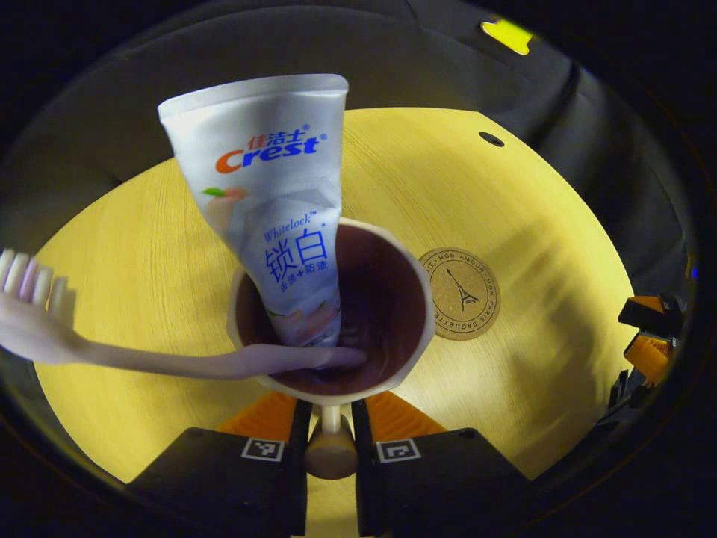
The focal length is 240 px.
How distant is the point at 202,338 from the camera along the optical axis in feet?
0.483

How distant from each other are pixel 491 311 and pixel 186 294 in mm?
261

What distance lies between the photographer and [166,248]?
0.571ft

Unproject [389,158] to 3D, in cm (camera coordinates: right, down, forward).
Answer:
(3.9, -14.6, 25.2)

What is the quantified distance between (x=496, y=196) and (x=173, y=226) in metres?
0.372

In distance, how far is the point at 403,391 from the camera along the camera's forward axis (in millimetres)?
150

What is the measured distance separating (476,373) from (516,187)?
0.295 metres

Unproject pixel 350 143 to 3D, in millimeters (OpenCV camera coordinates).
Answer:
(-6, -175, 258)

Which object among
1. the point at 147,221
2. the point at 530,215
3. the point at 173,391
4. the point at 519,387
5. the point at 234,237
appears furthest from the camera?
the point at 530,215

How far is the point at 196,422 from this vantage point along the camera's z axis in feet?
0.375

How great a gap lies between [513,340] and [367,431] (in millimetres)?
170

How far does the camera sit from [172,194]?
20.2 cm

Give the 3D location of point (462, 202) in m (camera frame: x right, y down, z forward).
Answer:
(0.117, -0.083, 0.238)

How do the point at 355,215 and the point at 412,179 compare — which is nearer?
the point at 355,215

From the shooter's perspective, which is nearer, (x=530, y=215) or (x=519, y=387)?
(x=519, y=387)

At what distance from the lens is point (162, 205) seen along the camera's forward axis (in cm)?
19.4

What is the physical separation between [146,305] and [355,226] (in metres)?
0.202

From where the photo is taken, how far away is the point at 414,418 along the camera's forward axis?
0.278 feet

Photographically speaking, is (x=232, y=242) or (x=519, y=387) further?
(x=519, y=387)

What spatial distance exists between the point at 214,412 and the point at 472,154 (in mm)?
458

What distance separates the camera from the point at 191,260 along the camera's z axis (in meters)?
0.173

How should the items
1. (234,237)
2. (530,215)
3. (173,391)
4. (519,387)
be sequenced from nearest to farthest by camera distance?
(234,237) < (173,391) < (519,387) < (530,215)

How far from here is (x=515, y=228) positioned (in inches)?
9.30
